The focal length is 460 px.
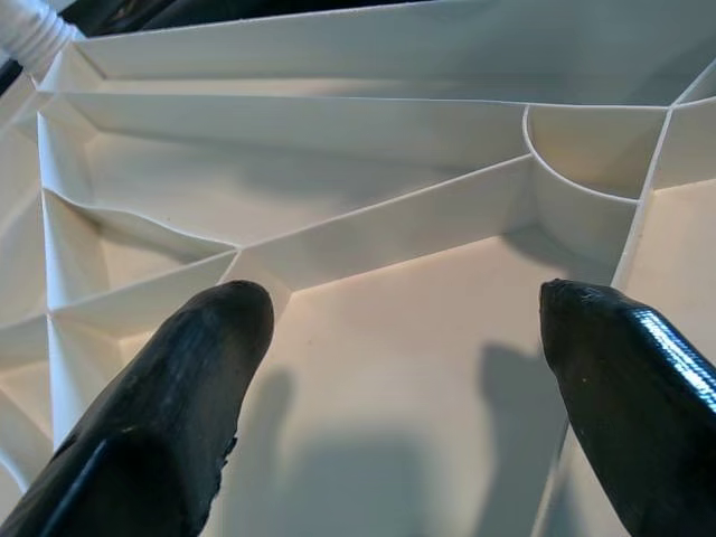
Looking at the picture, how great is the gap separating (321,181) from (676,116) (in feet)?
0.409

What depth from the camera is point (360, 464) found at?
0.422 ft

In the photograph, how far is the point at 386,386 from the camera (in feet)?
0.457

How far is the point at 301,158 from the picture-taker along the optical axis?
0.205 m

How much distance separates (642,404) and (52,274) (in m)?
0.220

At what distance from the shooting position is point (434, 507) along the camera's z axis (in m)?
0.115

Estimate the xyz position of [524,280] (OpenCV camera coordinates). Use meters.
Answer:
(0.049, 0.004, 0.140)

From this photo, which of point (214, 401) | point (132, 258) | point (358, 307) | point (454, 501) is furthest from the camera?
point (132, 258)

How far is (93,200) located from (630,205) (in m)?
0.259

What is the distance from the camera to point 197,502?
0.224 ft

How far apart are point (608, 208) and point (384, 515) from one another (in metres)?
0.103

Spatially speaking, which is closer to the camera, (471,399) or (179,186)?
(471,399)

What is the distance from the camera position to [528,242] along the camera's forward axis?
14.5 cm

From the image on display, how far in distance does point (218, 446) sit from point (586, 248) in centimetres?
11.3

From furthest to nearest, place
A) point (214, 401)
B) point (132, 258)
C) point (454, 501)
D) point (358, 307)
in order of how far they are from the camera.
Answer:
1. point (132, 258)
2. point (358, 307)
3. point (454, 501)
4. point (214, 401)

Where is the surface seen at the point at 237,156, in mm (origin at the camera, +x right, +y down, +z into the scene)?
(-62, -55, 223)

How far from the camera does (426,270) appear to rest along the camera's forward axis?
0.154 meters

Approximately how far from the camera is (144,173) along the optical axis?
0.252 meters

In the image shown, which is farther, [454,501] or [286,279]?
[286,279]

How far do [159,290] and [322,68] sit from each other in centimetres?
13.1

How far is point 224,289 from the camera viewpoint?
8.8 centimetres

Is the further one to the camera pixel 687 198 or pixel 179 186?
pixel 179 186

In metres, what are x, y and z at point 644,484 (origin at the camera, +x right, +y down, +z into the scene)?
(0.042, 0.032, 0.068)
